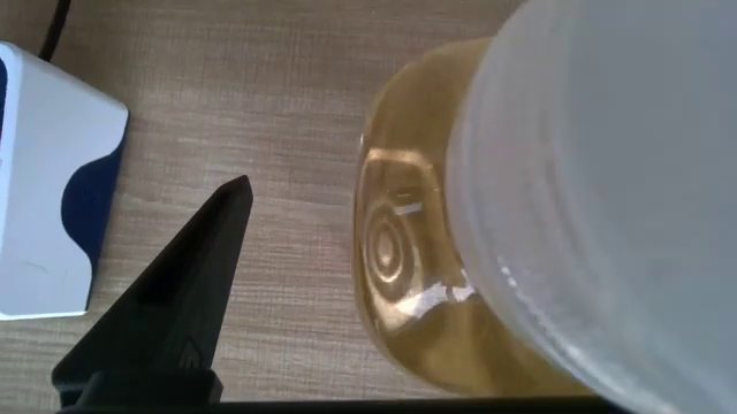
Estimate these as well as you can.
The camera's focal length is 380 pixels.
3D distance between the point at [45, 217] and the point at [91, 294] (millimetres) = 43
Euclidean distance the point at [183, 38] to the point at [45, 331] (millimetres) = 156
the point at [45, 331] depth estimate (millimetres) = 174
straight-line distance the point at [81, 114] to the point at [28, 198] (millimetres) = 44
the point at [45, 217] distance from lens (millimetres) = 166
